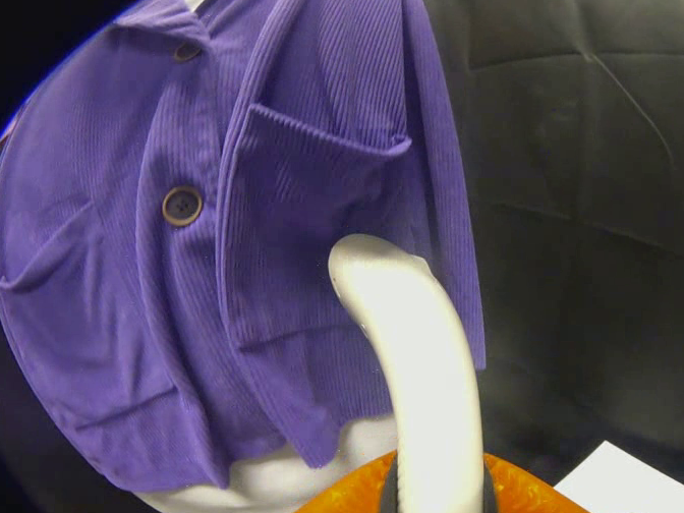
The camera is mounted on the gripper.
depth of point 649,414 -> 0.315 m.
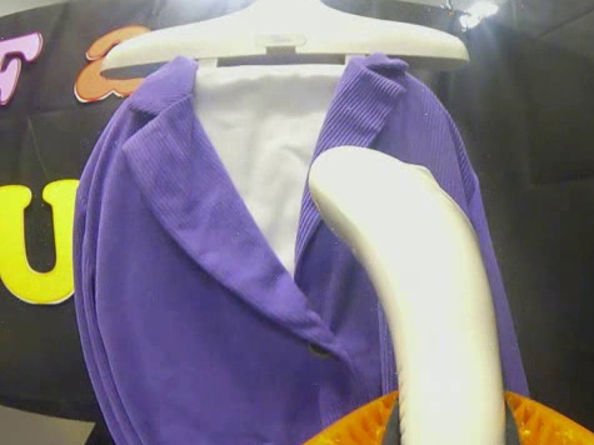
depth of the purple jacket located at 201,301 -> 0.324 m.
